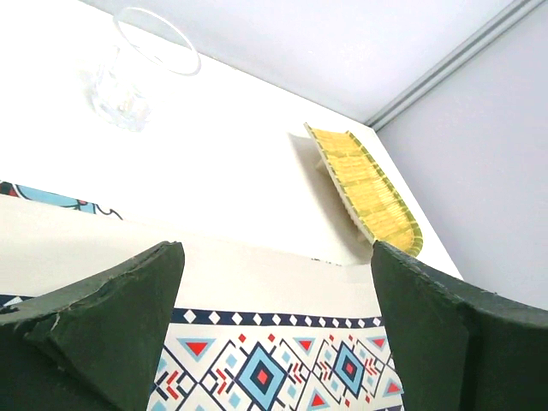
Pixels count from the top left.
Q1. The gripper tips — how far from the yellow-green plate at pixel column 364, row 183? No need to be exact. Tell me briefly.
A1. Something like 15 inches.

